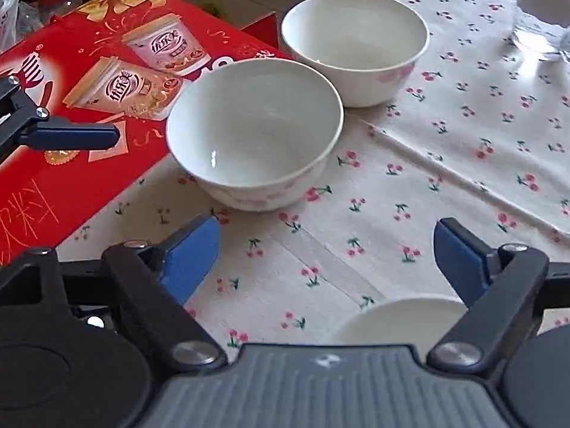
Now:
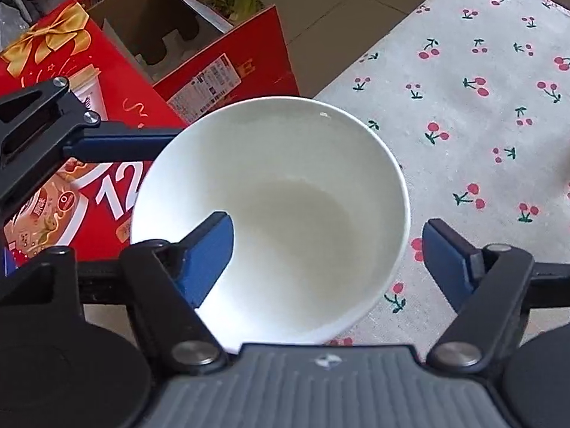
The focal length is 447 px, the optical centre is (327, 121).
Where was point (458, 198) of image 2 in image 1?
[443, 58]
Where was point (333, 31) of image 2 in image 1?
hidden
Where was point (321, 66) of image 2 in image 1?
hidden
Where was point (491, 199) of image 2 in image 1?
[461, 59]
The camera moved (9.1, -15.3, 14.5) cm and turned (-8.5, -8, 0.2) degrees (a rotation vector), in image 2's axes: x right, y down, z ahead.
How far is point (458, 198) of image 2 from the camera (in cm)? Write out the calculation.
Match in image 1: (443, 58)
Lens distortion: too large to triangulate
Depth ≈ 21.9 cm
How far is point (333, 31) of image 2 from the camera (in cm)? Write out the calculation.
Match in image 1: hidden, so can't triangulate
Depth ≈ 116.2 cm
